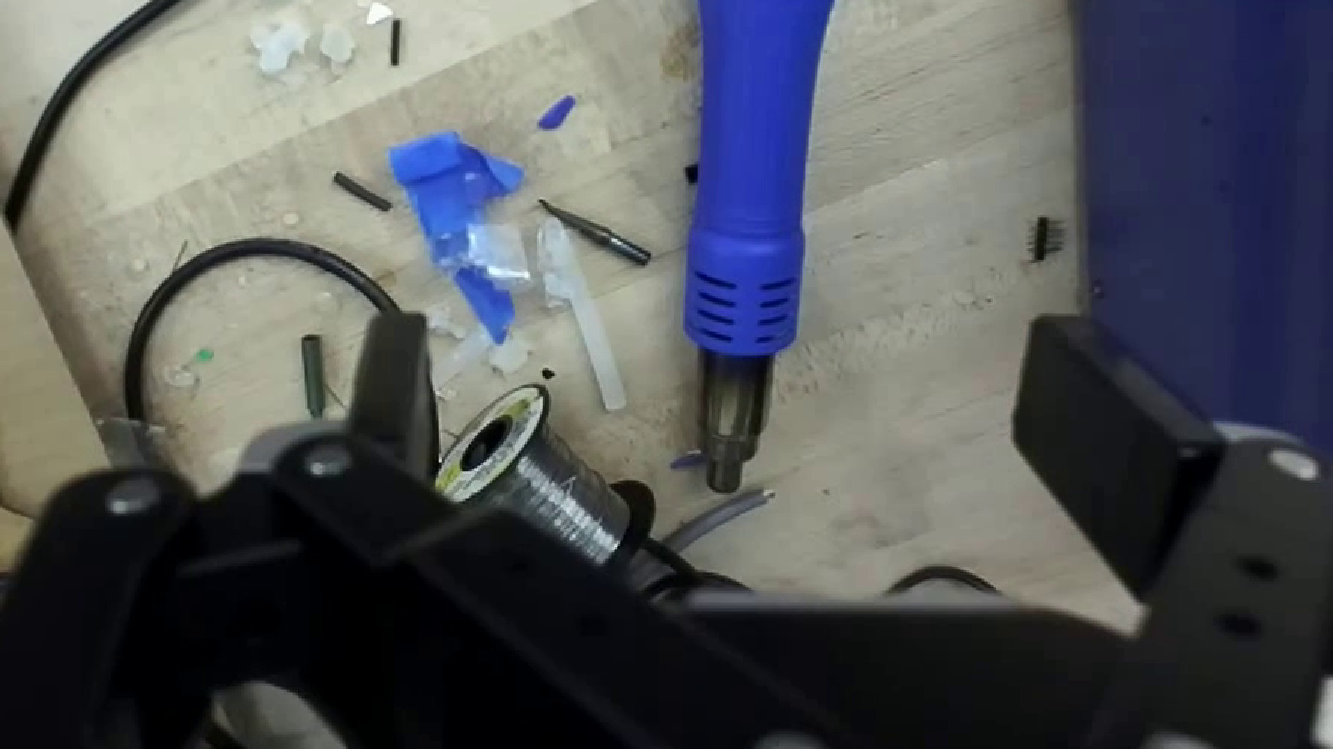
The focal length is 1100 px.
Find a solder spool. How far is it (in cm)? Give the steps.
Pixel: (518, 471)
Edge pixels: (467, 430), (653, 510)
Span in pixels = sqrt((653 - 467)^2 + (510 - 430)^2) = 202 px
True span: about 6.9 cm
Distance = focal length * true span / span in pixels = 1100 * 6.9 / 202 = 37.6 cm
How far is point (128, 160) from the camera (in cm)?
36.0
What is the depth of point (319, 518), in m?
0.106
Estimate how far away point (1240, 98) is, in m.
0.260
